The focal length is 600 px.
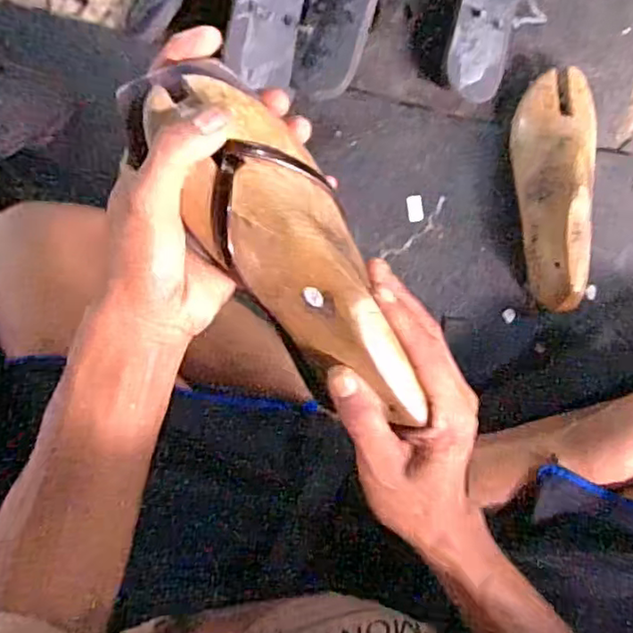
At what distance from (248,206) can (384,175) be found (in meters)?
0.29

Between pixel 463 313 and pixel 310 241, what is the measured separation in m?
0.31

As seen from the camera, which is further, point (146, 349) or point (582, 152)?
point (582, 152)

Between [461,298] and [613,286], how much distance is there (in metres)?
0.15

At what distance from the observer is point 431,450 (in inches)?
13.34

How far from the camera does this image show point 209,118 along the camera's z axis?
314 mm

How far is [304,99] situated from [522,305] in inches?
11.33

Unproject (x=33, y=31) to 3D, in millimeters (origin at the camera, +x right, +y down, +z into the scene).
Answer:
(-268, -282, 649)

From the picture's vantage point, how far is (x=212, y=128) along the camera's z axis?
317 millimetres

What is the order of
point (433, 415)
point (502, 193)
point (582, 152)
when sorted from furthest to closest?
point (502, 193)
point (582, 152)
point (433, 415)

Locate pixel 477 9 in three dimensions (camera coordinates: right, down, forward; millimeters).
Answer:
(157, -292, 546)

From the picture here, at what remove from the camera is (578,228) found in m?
0.49

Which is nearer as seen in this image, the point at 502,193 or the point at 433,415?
the point at 433,415

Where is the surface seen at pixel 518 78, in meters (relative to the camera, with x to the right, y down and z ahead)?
(0.205, -0.239, 0.567)

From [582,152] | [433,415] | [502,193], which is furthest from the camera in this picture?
[502,193]

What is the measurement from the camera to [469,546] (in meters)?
0.37

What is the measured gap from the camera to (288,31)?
1.831ft

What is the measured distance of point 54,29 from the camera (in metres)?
0.65

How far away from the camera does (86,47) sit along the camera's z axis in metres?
0.65

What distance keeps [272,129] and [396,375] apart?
155mm

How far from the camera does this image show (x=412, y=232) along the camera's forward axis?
1.909ft

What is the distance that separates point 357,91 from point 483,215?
0.566 feet
